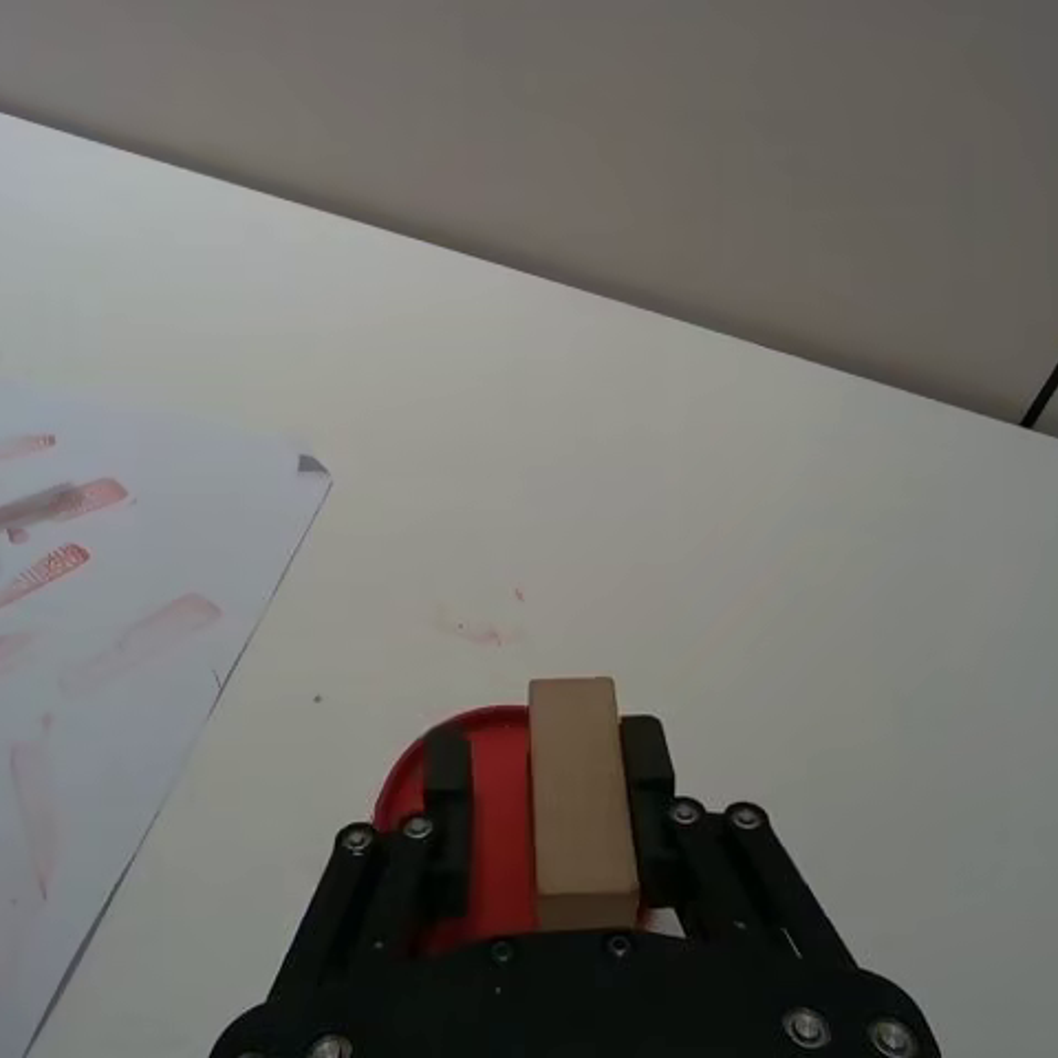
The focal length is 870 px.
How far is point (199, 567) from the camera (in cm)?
25.3
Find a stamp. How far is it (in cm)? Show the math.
Position in the image: (576, 796)
Edges: (532, 805), (626, 801)
Size in the image = sqrt((626 - 532)**2 + (805 - 801)**2) = 94 px
Real size ~ 1.7 cm
Depth = focal length * real size / size in the image = 870 * 1.7 / 94 = 15.7 cm
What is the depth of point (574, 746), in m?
0.16
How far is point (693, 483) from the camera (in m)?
0.30
